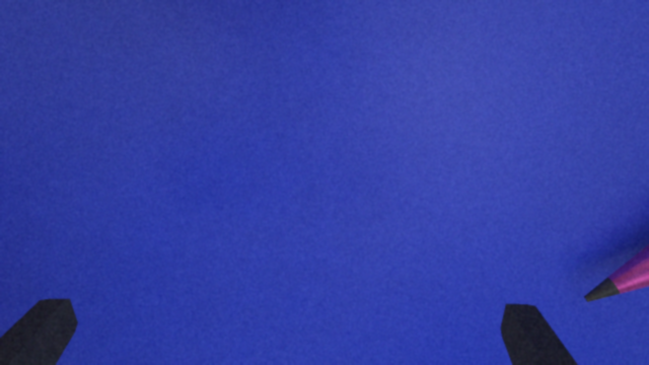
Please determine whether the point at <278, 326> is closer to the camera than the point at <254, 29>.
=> Nope
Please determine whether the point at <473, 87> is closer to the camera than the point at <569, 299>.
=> Yep
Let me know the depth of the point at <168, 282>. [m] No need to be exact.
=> 0.15
